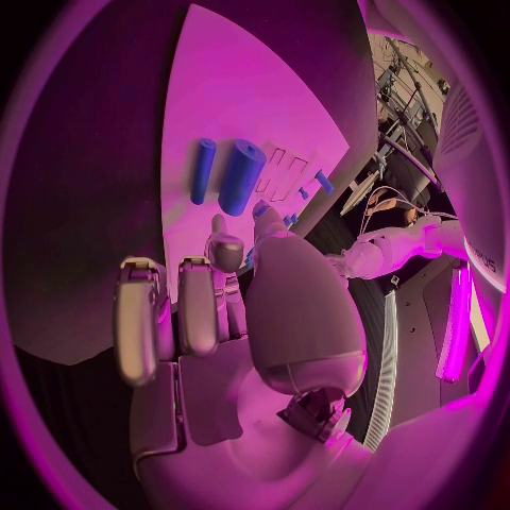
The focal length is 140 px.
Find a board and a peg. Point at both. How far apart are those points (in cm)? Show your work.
Board: at (266, 97), depth ≈ 9.6 cm
Peg: at (202, 169), depth ≈ 10.2 cm
Offset across the image ≈ 7.8 cm
Depth offset = 10.2 - 9.6 = 0.6 cm
Distance = √(offset across the image² + depth offset²) = √(7.8² + 0.6²) = 7.8 cm
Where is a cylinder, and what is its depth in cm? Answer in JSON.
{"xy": [241, 175], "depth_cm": 11.5}
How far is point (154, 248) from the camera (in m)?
0.15
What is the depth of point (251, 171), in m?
0.11
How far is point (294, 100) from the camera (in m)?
0.11
